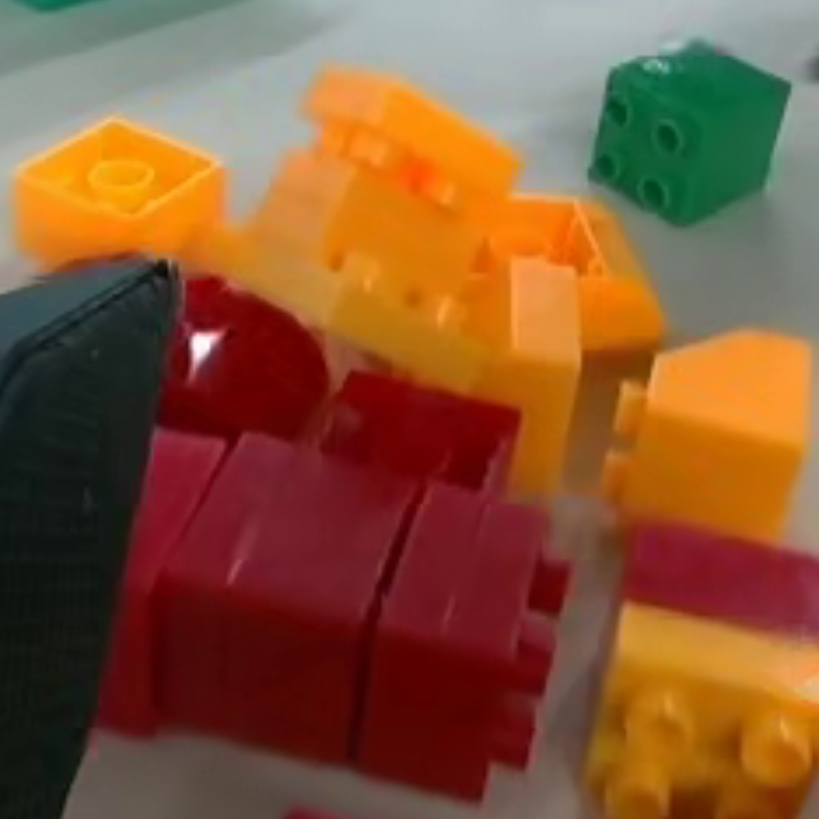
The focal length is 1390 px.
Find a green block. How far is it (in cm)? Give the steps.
Location: (691, 117)
Edges: (604, 111), (773, 156)
Size in the image = sqrt((773 - 604)**2 + (156 - 111)**2) = 175 px
Physical size ~ 4.7 cm
Depth = focal length * physical size / size in the image = 1390 * 4.7 / 175 = 37.3 cm
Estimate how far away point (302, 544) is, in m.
0.188
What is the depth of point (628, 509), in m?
0.245
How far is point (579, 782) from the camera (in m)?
0.203
